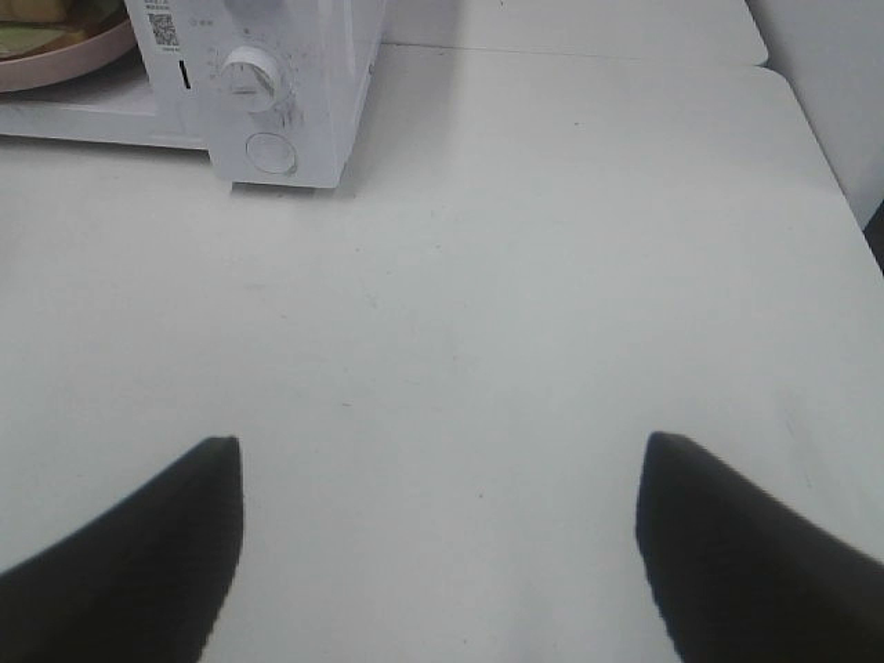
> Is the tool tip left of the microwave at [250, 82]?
No.
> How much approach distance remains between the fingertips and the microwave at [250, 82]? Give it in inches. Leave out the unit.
14.2
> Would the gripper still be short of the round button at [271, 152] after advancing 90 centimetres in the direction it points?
No.
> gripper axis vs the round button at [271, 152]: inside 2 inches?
No.
